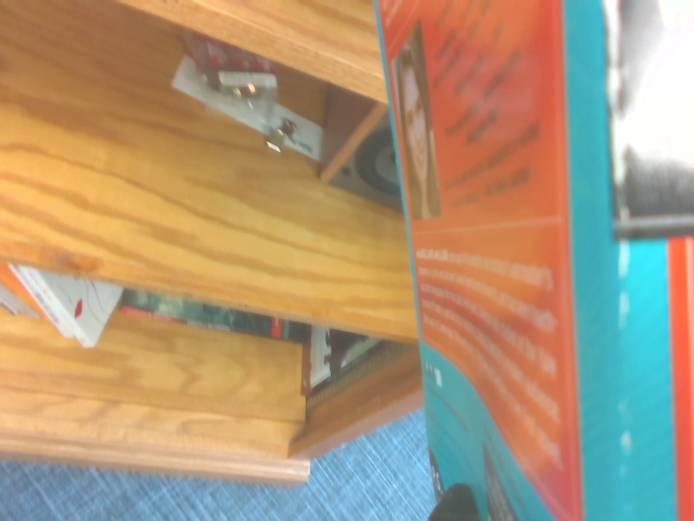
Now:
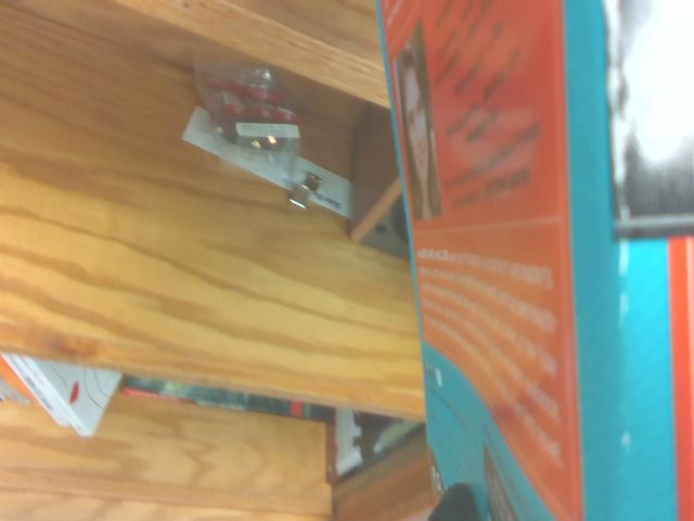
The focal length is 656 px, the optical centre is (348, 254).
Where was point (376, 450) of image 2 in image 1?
[343, 366]
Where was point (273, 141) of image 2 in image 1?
[253, 90]
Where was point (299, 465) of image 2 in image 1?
[278, 379]
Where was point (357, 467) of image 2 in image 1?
[326, 380]
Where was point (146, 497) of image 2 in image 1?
[142, 400]
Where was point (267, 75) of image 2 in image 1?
hidden
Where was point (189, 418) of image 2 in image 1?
[180, 335]
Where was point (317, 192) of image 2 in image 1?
[291, 137]
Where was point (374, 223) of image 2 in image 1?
[341, 165]
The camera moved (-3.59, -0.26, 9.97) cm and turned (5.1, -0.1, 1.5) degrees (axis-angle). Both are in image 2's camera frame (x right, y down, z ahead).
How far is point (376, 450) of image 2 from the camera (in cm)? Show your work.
Match in image 1: (343, 366)
Lens distortion: small
Corrected for the turn = (343, 366) rotated by (-5.1, 0.1, -1.5) degrees = (348, 427)
Shift in x = 348 - 376 = -28 px
Pixels from centre = 348 - 348 = 0 px
Depth = (focal length · move right - pixels from centre · move ahead) / shift = (656 · (-3.59) - 0 · 9.97) / (-28) = (-2355.04 - 0) / (-28) = -2355.04 / (-28) = 84.1 cm
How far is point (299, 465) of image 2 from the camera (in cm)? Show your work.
Match in image 1: (278, 379)
Lens distortion: small
Corrected for the turn = (278, 379) rotated by (-5.1, 0.1, -1.5) degrees = (282, 443)
Shift in y = 443 - 465 = -22 px
Pixels from centre = 443 - 254 = 189 px
Depth = (focal length · move down - pixels from centre · move ahead) / shift = (656 · (-0.26) - 189 · 9.97) / (-22) = (-170.56 - 1884.33) / (-22) = -2054.89 / (-22) = 93.4 cm
